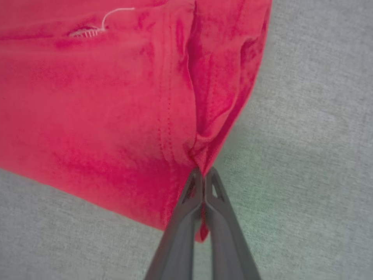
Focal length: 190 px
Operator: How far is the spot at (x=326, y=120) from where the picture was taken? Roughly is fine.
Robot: 5 in
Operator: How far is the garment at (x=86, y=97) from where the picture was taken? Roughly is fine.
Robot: 5 in
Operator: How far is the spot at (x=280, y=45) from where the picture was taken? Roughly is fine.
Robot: 5 in
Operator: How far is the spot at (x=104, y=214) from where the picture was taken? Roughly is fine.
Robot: 5 in
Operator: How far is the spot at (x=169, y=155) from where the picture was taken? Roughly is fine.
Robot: 5 in
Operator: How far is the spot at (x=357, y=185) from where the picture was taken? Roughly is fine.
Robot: 5 in
